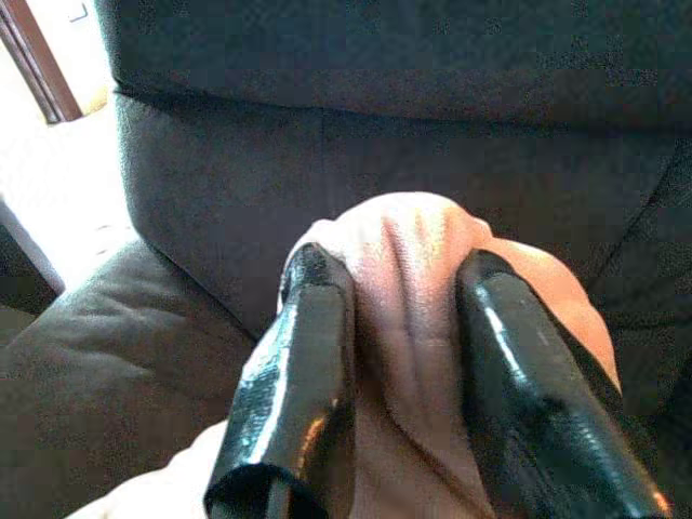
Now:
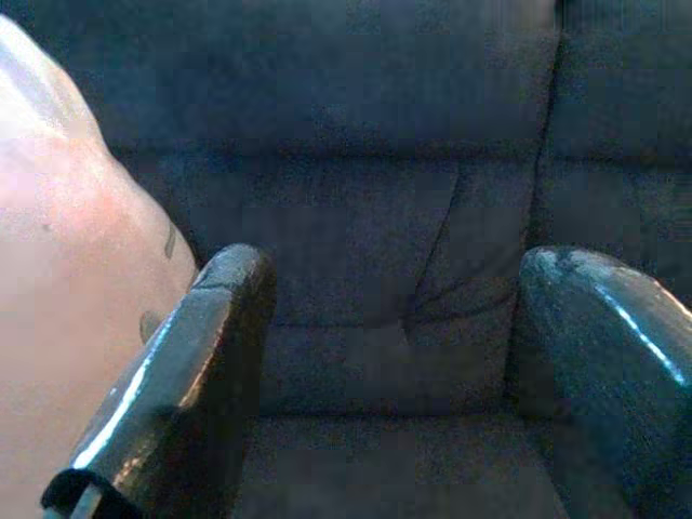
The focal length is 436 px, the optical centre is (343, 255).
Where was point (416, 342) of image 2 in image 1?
hidden
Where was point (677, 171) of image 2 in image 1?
out of view
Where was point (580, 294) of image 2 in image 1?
on the gripper
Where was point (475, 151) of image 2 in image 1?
out of view
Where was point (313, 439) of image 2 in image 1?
hidden
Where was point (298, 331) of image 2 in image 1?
hidden
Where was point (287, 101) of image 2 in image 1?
[472, 71]
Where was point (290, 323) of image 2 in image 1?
hidden
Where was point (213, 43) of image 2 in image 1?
out of view
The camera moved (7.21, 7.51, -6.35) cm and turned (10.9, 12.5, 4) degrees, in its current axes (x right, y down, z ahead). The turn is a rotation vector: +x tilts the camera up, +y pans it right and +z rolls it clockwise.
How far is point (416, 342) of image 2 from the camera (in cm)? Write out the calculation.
Match in image 1: hidden, so can't triangulate
Estimated depth ~ 51.4 cm
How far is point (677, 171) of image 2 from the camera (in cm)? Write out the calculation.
Match in image 1: out of view, so can't triangulate
Estimated depth ~ 47.0 cm
